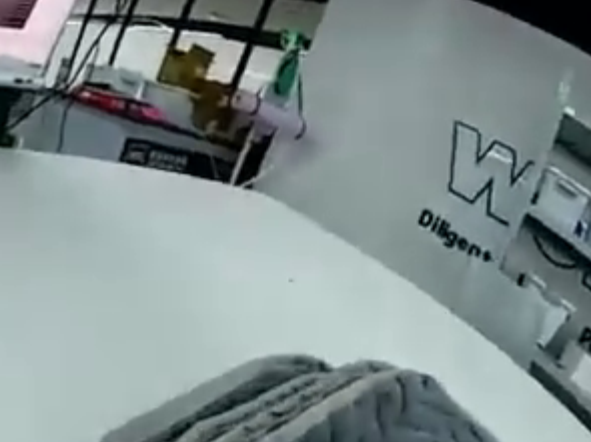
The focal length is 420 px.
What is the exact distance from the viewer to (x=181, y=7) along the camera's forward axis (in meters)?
4.395

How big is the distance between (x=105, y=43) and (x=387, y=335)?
5635 mm

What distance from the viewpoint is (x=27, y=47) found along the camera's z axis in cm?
52.7

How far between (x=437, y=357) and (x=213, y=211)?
46.6 cm

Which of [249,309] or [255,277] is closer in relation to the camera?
[249,309]

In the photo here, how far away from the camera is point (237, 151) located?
2852mm

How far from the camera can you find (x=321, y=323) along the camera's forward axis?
0.479 m

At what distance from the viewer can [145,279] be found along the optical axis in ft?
1.197

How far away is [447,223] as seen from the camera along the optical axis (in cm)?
270.4

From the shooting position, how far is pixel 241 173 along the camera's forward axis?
9.643ft

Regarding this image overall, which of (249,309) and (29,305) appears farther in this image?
(249,309)

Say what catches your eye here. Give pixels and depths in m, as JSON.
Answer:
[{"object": "lit screen", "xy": [13, 1], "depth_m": 0.541}]

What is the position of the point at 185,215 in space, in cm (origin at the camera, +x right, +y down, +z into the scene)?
(-17.3, -1.1, 65.3)

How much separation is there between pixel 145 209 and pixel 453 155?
2517 mm

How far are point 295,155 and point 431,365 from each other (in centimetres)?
255.6

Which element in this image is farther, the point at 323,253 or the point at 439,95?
the point at 439,95

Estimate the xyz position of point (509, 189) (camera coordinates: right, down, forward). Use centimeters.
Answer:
(143.2, -27.6, 253.5)

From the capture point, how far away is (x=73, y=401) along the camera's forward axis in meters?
0.182
